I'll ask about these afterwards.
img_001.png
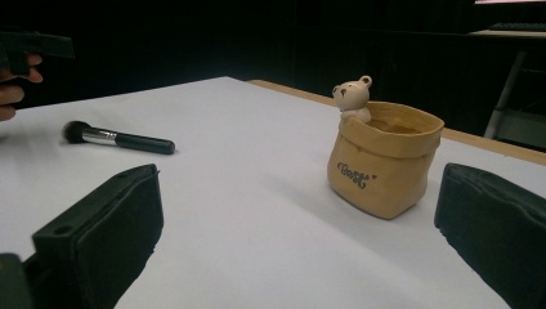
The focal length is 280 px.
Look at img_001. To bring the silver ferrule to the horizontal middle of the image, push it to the right.
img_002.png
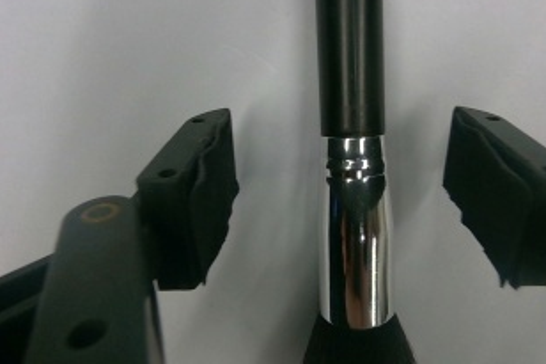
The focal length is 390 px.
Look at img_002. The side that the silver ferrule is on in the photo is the right.
